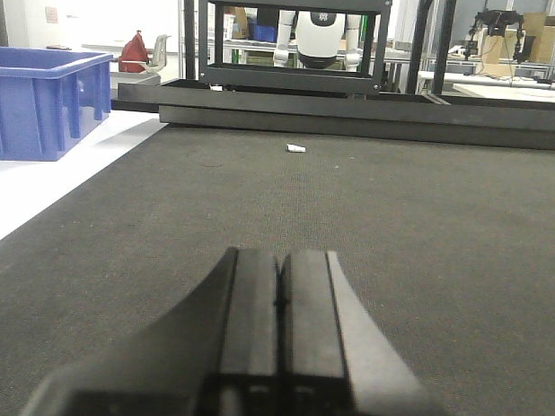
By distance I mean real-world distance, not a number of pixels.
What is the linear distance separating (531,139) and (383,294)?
27.83 inches

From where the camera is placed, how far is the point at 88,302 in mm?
356

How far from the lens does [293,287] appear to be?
9.7cm

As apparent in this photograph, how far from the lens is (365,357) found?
0.078m

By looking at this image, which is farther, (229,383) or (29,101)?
(29,101)

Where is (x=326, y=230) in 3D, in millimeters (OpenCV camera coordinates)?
(56, 25, 505)

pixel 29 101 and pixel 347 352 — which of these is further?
pixel 29 101

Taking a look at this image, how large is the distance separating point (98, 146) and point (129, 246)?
483mm

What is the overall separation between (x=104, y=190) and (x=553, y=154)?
32.77 inches

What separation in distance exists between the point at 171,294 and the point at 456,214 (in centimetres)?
38.1

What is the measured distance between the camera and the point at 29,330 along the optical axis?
1.049 feet

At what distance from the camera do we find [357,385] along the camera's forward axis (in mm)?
70

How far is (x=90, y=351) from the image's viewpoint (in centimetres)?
31.1

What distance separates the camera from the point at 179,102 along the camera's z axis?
92.3cm

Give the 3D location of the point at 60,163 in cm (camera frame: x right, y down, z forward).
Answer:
(-37.6, -7.7, 76.3)

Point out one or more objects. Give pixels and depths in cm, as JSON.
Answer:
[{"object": "blue crate", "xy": [43, 99], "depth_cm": 72.5}]

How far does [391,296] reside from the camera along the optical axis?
1.272ft

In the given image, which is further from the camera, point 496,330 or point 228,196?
point 228,196
